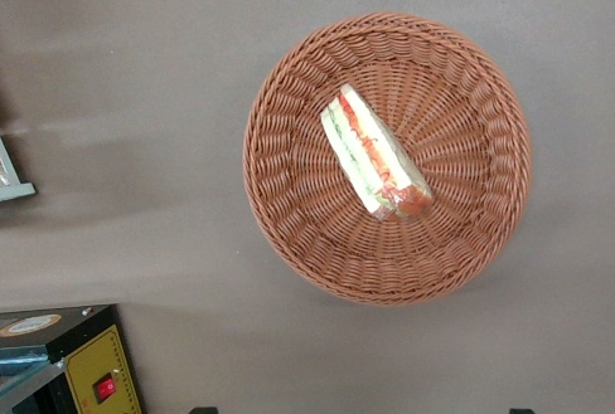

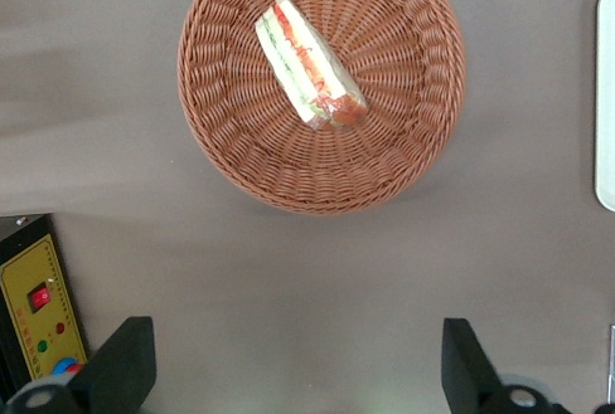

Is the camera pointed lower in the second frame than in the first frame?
yes
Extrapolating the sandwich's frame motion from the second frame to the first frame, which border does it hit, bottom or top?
bottom
